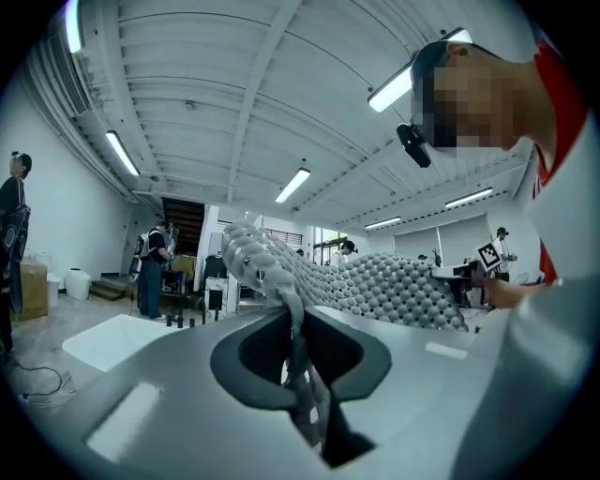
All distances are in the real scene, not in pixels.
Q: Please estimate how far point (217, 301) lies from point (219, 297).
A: 0.1 metres
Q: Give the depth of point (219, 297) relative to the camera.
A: 2.8 metres
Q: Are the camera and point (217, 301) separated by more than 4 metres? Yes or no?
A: no
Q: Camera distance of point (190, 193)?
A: 3.0 metres
